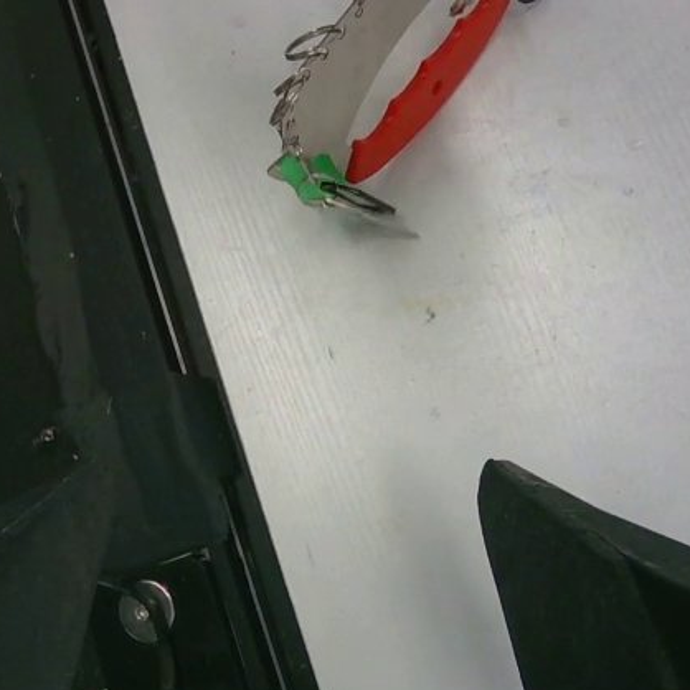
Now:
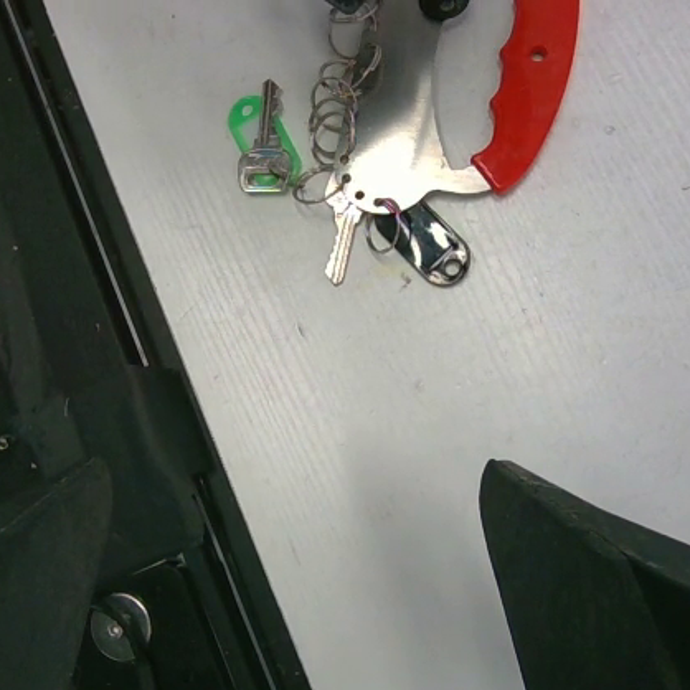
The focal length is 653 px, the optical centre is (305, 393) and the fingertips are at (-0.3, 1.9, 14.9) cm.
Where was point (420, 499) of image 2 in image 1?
[429, 515]
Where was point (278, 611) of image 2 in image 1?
[290, 607]
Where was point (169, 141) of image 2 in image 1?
[221, 168]
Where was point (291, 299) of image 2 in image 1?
[323, 324]
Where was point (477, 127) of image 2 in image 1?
[507, 179]
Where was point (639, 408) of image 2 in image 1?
[636, 449]
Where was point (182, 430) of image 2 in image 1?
[214, 435]
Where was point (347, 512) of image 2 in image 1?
[362, 522]
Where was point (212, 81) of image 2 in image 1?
[265, 119]
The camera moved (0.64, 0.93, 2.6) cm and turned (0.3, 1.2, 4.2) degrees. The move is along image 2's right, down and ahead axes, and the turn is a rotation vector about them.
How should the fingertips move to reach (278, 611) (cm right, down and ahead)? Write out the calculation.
Same point in image 1: (290, 607)
Lens distortion: small, but the parallax is too slight for a reliable depth
Depth ≈ 28.5 cm
Right of the camera = (x - centre x) × depth / focal length = (278 - 305) × 28.5 / 653 = -1.2 cm
Down from the camera = (y - centre y) × depth / focal length = (611 - 393) × 28.5 / 653 = 9.5 cm
Offset = (right, down, depth) - fingertips = (-1.2, 9.5, 28.5) - (-0.3, 1.9, 14.9) = (-0.9, 7.6, 13.6) cm
Between the fingers? no
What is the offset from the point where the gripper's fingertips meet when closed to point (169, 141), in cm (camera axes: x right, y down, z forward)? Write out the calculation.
Same point in image 1: (221, 168)
Lens distortion: small
With the camera's turn undone = (221, 168) rotated by (-0.3, -1.2, -4.2) degrees = (191, 178)
Shift in y = 178 - 141 = 37 px
Pixels from centre = 178 - 393 = -215 px
Depth = (focal length × move down - pixels from centre × move ahead) / shift = (653 × 0.93 - (-215) × 2.6) / 37 = (607.29 - (-559)) / 37 = 1166.29 / 37 = 31.5 cm
Right of the camera = (x - centre x) × depth / focal length = (169 - 305) × 31.5 / 653 = -6.6 cm
Down from the camera = (y - centre y) × depth / focal length = (141 - 393) × 31.5 / 653 = -12.2 cm
Offset = (right, down, depth) - fingertips = (-6.6, -12.2, 31.5) - (-0.3, 1.9, 14.9) = (-6.3, -14.1, 16.6) cm
Between the fingers? no
